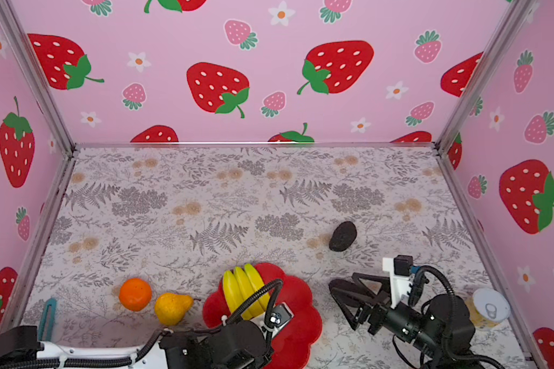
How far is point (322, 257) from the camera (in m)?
0.997
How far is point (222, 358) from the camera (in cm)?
58.3
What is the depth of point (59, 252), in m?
1.004
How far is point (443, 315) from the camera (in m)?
0.619
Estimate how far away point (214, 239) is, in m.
1.028
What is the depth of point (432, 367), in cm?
63.6
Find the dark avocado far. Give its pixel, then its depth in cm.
(343, 235), 99.5 cm
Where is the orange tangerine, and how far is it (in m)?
(135, 294), 0.871 m
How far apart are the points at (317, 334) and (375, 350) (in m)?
0.137
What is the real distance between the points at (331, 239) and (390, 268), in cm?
29.1
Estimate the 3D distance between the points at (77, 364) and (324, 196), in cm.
80.1
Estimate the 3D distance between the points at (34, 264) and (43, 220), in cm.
15.1
